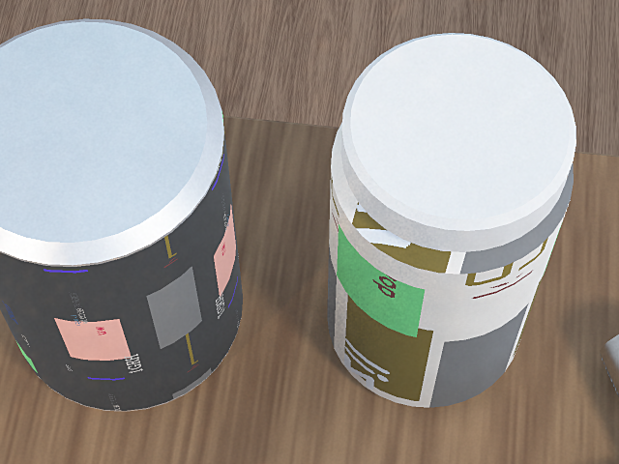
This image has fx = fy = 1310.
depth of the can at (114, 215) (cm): 31.8
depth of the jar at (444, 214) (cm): 30.7
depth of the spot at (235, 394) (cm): 41.3
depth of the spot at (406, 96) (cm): 32.3
